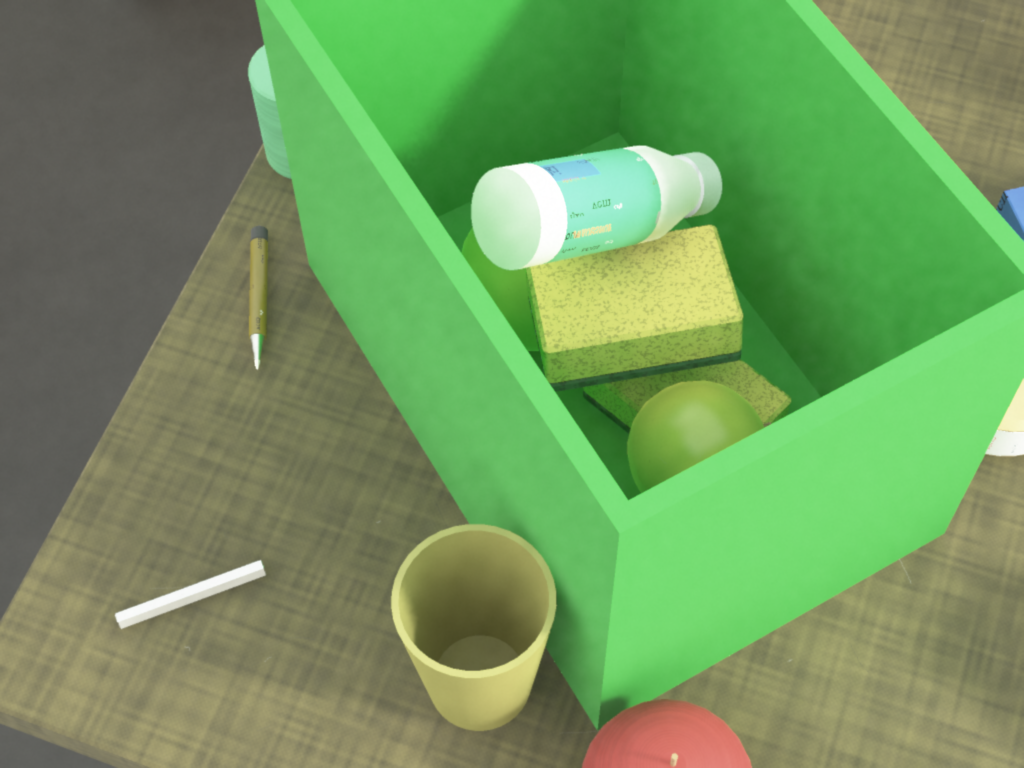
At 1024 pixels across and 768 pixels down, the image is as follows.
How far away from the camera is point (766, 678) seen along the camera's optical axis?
79.7 cm

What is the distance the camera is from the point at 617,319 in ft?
2.521

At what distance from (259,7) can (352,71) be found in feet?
0.228

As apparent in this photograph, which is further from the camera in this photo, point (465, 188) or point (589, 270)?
point (465, 188)

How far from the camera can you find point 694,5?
2.609 ft

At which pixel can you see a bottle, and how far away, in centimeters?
(588, 203), 73.2 centimeters

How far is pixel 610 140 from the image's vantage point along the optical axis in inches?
37.44

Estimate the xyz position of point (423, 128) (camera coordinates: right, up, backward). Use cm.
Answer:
(-4.5, 12.9, -85.5)

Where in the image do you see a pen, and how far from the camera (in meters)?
(258,291), 0.896 meters

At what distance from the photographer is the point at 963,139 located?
37.52 inches

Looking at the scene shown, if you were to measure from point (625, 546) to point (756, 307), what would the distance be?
31.3cm

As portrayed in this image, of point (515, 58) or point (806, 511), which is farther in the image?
point (515, 58)

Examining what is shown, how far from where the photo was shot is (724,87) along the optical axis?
0.806 m

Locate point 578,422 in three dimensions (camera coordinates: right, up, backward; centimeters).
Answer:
(3.4, -2.0, -86.2)

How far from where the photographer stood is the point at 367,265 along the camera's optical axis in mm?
776

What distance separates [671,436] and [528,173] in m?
0.135

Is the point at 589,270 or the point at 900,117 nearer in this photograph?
the point at 900,117

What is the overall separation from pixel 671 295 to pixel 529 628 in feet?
0.541

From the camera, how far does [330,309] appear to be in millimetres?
901
